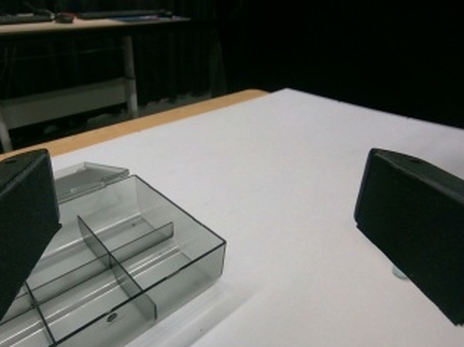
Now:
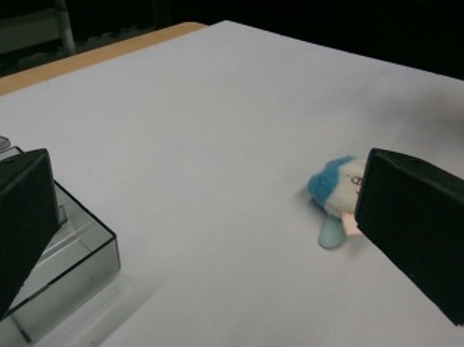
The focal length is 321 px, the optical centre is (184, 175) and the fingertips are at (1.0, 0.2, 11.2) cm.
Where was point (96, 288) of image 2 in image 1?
[199, 290]
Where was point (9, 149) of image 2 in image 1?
[129, 176]
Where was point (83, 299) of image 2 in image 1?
[190, 295]
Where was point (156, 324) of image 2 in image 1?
[253, 322]
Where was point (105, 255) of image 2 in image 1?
[210, 260]
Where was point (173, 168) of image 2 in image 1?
[254, 204]
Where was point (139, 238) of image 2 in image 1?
[230, 256]
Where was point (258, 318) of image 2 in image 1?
[343, 326]
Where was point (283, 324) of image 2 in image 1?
[366, 334]
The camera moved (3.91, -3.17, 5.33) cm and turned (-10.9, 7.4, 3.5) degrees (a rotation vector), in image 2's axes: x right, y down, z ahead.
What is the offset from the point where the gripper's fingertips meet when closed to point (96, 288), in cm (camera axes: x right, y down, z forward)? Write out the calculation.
Match in image 1: (199, 290)
Lens distortion: small
With the camera's turn undone = (199, 290) rotated by (10.9, -7.4, -3.5) degrees = (163, 225)
Parallax in x = 163 - 96 = 67 px
Pixels from centre = 163 - 184 = -21 px
Depth = (focal length * move right - pixels from centre * move ahead) / parallax = (321 * 3.91 - (-21) * 5.33) / 67 = (1255.11 - (-111.93)) / 67 = 1367.04 / 67 = 20.4 cm
Right of the camera = (x - centre x) * depth / focal length = (96 - 184) * 20.4 / 321 = -5.6 cm
Down from the camera = (y - centre y) * depth / focal length = (288 - 175) * 20.4 / 321 = 7.2 cm
From the fingertips = (right, down, depth) - fingertips = (-5.6, 7.2, 20.4) - (1.0, 0.2, 11.2) = (-6.6, 7.0, 9.2) cm
Between the fingers? no
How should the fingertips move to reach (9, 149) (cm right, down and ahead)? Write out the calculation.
Match in image 1: (129, 176)
Lens distortion: small
With the camera's turn undone = (129, 176) rotated by (10.9, -7.4, -3.5) degrees = (82, 118)
Parallax in x = 82 - 9 = 73 px
Pixels from centre = 82 - 184 = -102 px
Depth = (focal length * move right - pixels from centre * move ahead) / parallax = (321 * 3.91 - (-102) * 5.33) / 73 = (1255.11 - (-543.66)) / 73 = 1798.77 / 73 = 24.6 cm
Right of the camera = (x - centre x) * depth / focal length = (9 - 184) * 24.6 / 321 = -13.4 cm
Down from the camera = (y - centre y) * depth / focal length = (149 - 175) * 24.6 / 321 = -2.0 cm
From the fingertips = (right, down, depth) - fingertips = (-13.4, -2.0, 24.6) - (1.0, 0.2, 11.2) = (-14.4, -2.2, 13.4) cm
Between the fingers? no
